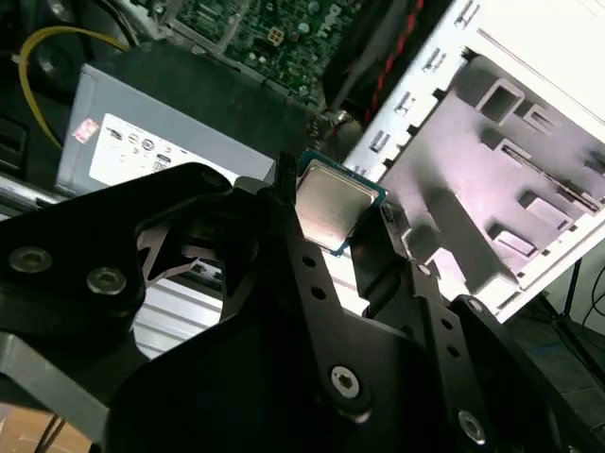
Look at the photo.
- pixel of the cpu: (x=326, y=212)
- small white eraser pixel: no small white eraser in this image
